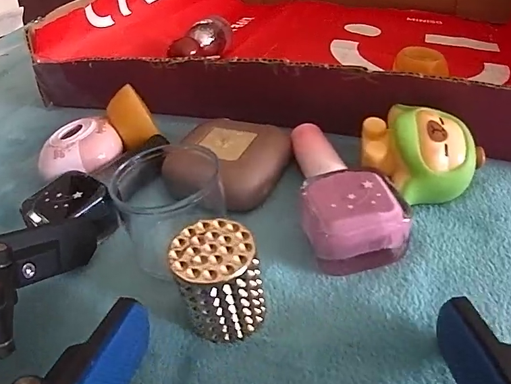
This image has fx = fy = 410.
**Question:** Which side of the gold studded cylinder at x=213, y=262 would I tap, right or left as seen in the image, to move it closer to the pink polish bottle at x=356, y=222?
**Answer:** Left.

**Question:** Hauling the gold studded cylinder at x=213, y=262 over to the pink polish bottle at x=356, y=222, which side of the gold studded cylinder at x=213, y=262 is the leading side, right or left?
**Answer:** Right.

